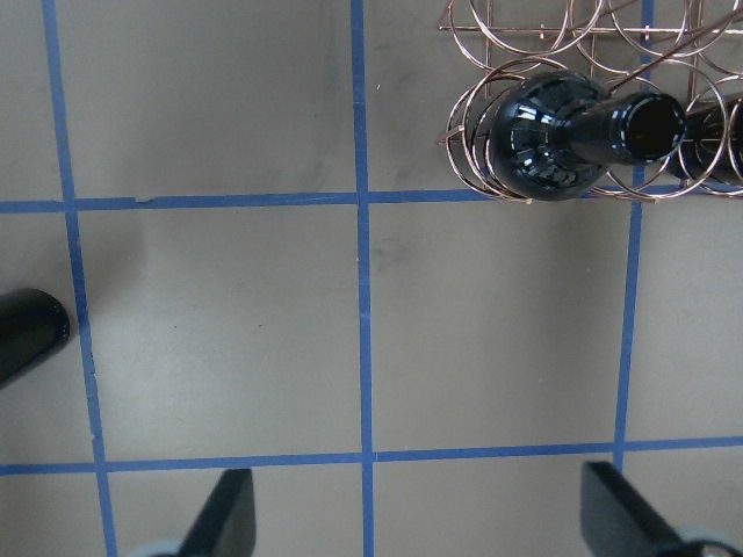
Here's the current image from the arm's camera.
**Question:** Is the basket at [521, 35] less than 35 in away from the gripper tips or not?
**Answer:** yes

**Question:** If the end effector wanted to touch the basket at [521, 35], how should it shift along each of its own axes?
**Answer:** right 4.2 in, then up 9.0 in, then forward 11.6 in

